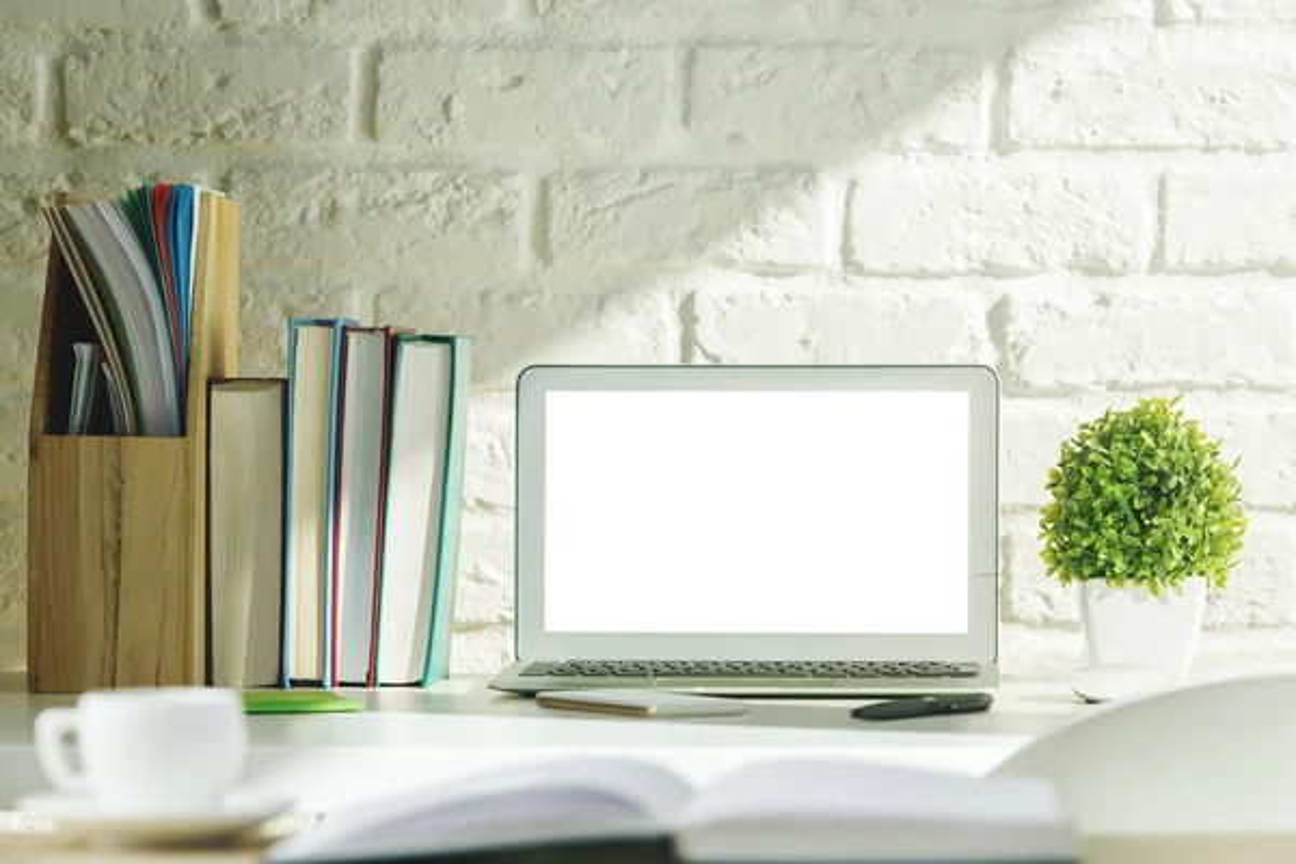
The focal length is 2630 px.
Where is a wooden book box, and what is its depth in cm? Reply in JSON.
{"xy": [124, 502], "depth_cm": 168.3}
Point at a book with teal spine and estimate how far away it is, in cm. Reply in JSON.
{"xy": [422, 508], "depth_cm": 173.4}
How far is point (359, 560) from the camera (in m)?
1.73
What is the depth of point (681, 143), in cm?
189.0
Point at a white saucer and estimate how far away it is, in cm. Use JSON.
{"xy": [154, 826], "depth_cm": 119.8}
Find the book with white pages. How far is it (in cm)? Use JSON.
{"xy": [309, 500], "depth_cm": 172.6}
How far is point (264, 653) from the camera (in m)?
1.73
